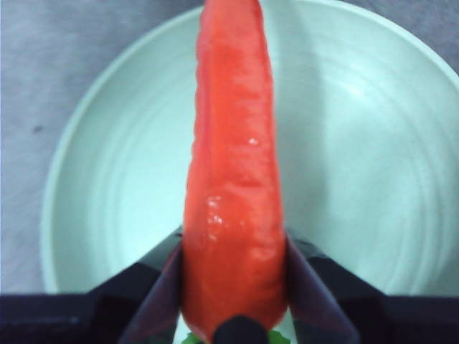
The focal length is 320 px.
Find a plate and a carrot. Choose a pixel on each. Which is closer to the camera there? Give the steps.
Plate: pixel (358, 143), depth ≈ 15.6 cm
Carrot: pixel (233, 180), depth ≈ 10.1 cm
Comparison: 10.1 < 15.6
Closer: carrot
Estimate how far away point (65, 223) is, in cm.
17.5
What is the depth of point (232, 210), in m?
0.099
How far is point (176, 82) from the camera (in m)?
0.185
